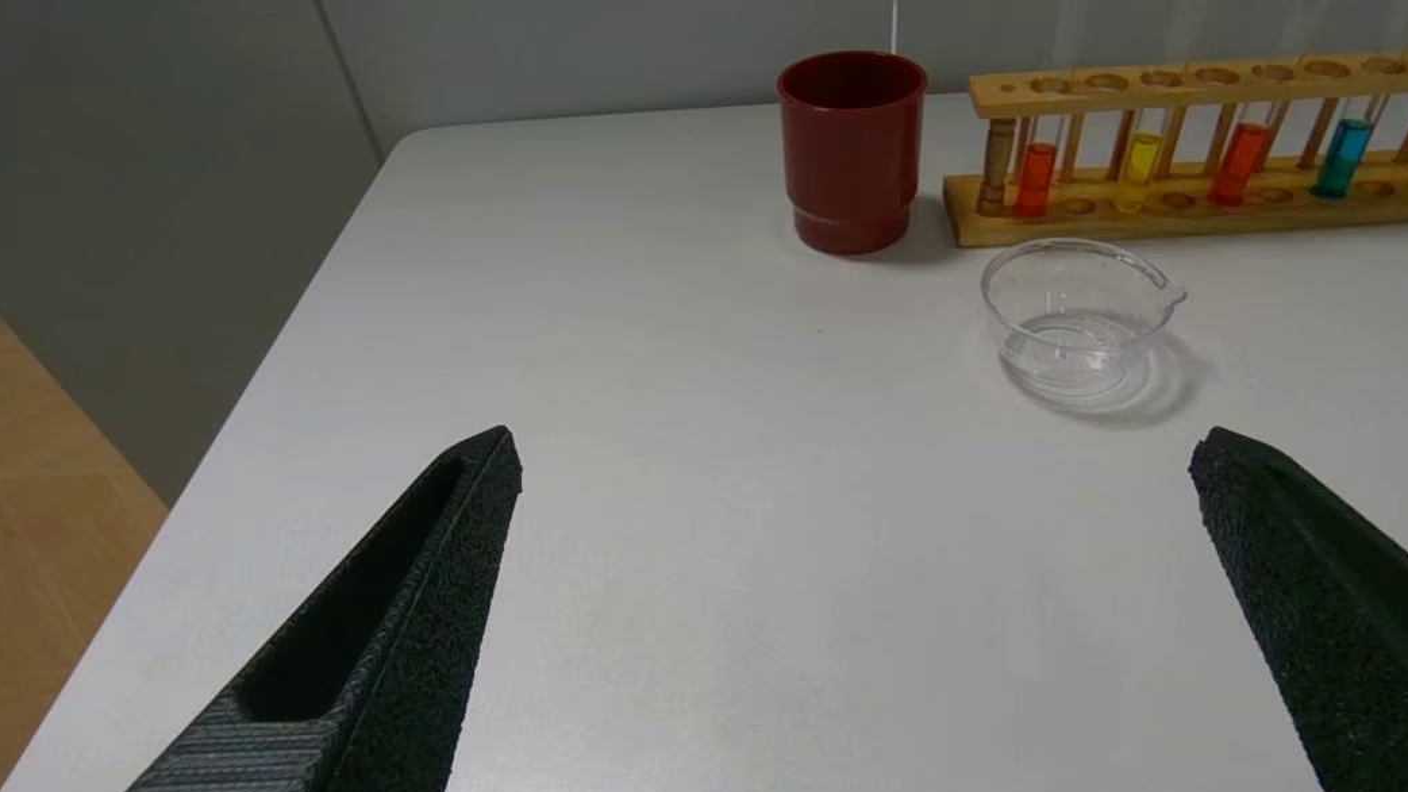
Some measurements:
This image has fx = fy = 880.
Determine whether the dark red cup is narrower than 4 centimetres. True or false?
False.
The length of the dark red cup is what? Round it. Write numbers in words.
Eleven centimetres.
What is the distance between the camera and the red tube at pixel [1039, 157]? Round it. Write numbers in words.
Forty-nine centimetres.
Quick one: depth of the dark red cup? Round it. Write numbers in words.
Forty-eight centimetres.
